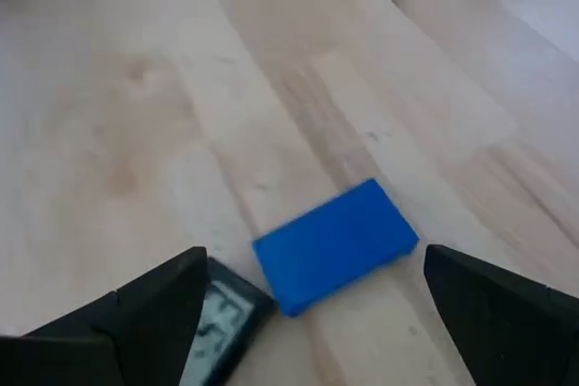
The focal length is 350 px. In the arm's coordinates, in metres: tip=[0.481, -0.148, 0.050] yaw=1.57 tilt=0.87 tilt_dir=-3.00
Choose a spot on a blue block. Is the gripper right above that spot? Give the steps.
Blue block: pixel (352, 235)
Going straight down, the gripper lands at: (322, 284)
Error right in the image ≈ 0.014 m
Error up in the image ≈ 0.019 m
Image right, in the arm's axes = (cos(yaw), sin(yaw)) = (cos(1.57), sin(1.57)) = (0.001, 1.000)
Image up, in the arm's axes = (-sin(yaw), cos(yaw)) = (-1.000, 0.001)
Move = error right * image right + error up * image up = 0.014 * (0.001, 1.000) + 0.019 * (-1.000, 0.001) = (-0.019, 0.014) m
New position = tip + move = (0.481, -0.148) + (-0.019, 0.014) = (0.462, -0.134) m
Distance to move = sqrt((-0.019)^2 + 0.014^2) = 0.024 m
Lined up (within 0.02 m)? 0.024 >= 0.02, so no
